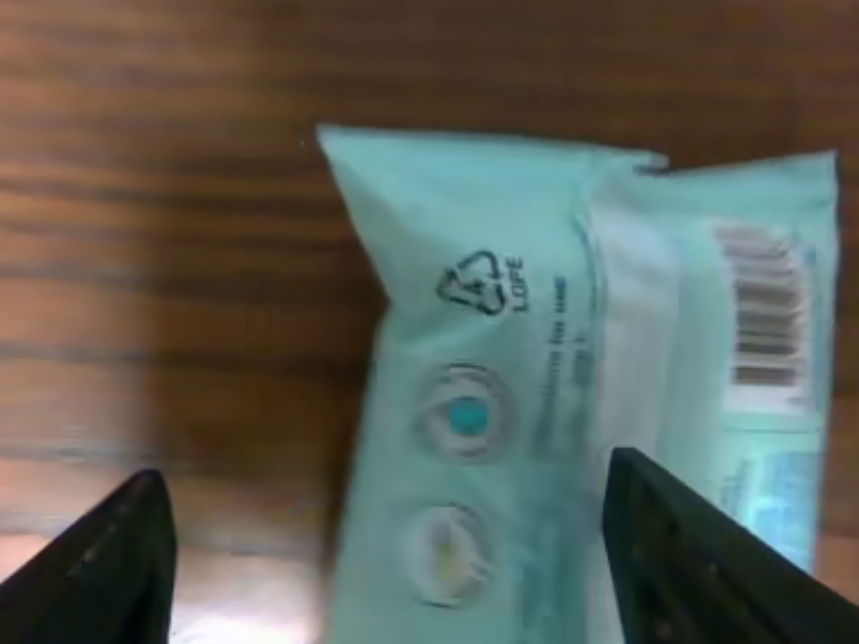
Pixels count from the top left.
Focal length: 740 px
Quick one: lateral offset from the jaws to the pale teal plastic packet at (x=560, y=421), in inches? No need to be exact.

1 inch right

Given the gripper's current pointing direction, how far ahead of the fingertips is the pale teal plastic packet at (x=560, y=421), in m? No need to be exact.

around 0.02 meters

